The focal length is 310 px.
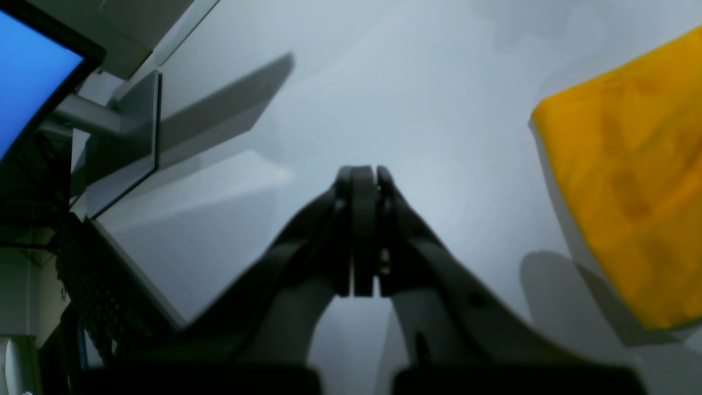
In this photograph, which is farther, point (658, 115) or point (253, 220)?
point (253, 220)

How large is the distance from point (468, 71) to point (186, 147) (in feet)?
1.413

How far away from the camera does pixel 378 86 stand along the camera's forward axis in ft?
1.043

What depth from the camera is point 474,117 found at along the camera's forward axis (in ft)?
0.825

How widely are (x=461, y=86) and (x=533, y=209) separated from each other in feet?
0.395

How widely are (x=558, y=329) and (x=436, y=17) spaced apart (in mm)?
281

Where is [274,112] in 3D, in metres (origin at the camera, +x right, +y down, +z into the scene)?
(-0.099, -0.110, 0.402)

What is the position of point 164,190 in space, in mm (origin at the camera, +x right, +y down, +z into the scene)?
(-301, -11, 505)

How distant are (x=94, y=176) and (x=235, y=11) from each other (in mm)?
469

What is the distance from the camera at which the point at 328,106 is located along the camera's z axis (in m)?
0.352

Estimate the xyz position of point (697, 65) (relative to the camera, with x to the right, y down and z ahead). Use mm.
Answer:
(203, -77, 169)

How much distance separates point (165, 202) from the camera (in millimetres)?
495

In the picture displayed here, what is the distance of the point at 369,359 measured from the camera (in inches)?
10.54

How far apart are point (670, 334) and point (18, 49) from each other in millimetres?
549

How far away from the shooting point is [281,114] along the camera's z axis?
0.393 meters

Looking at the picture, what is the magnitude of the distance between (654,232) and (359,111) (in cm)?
25.3

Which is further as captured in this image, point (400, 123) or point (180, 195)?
point (180, 195)

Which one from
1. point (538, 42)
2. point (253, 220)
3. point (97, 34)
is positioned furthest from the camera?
point (97, 34)

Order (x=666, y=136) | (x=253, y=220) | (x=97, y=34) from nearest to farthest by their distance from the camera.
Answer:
(x=666, y=136) → (x=253, y=220) → (x=97, y=34)

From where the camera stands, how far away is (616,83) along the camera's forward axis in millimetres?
190

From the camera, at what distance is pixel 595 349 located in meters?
0.179

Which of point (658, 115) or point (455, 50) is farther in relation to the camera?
point (455, 50)

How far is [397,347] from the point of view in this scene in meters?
0.255
